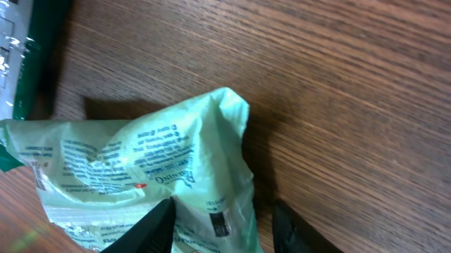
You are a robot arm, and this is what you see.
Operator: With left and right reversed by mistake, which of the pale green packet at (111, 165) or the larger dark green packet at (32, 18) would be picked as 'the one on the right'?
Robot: the larger dark green packet
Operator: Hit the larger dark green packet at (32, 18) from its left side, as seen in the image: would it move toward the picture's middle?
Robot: yes
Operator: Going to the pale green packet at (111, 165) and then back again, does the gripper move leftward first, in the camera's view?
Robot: yes
